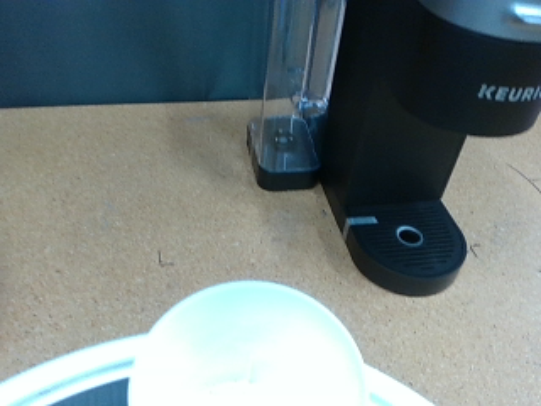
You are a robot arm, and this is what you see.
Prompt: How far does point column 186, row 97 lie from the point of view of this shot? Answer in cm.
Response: 76.2 cm

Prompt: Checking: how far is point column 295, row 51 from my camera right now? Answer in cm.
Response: 50.3 cm

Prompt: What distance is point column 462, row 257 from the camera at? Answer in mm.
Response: 524 mm

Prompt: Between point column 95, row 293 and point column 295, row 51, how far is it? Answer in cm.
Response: 29.7 cm

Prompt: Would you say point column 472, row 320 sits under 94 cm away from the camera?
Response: yes

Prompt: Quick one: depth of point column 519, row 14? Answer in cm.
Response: 32.6 cm

